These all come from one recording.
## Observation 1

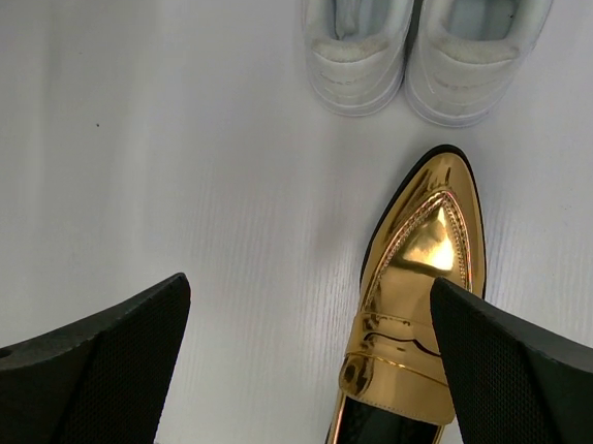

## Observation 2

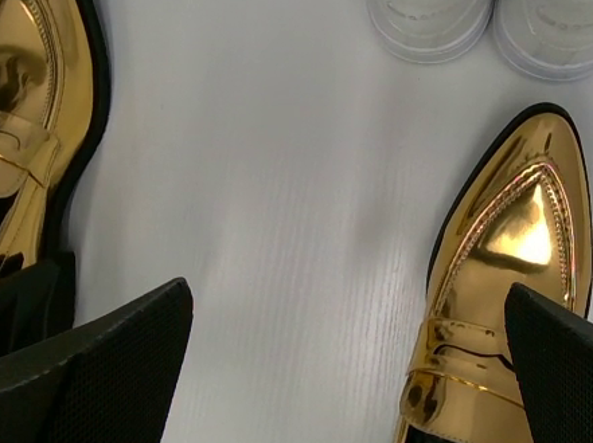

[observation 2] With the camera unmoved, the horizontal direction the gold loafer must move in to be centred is right.
